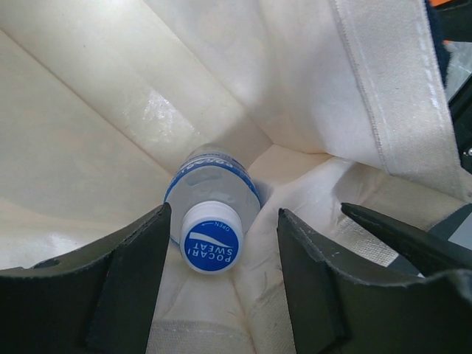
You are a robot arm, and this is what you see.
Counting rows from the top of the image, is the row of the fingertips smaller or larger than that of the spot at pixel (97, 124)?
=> Larger.
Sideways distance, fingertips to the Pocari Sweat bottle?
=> 0.7 cm left.
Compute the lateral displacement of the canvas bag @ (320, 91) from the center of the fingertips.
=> 4.6 cm right.
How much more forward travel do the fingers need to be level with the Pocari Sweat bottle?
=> 1.6 cm.
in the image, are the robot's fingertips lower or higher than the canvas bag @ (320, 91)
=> Lower.
